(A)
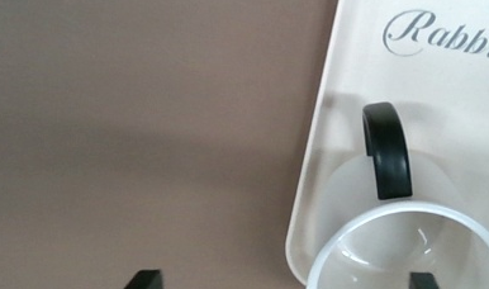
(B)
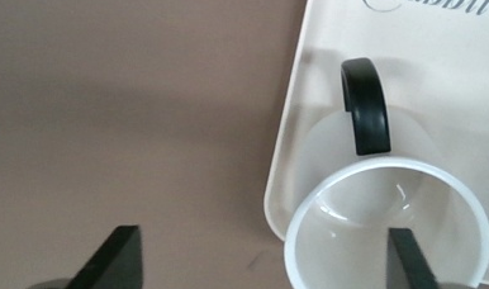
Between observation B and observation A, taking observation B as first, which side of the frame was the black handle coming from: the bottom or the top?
the top

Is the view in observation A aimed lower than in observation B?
no

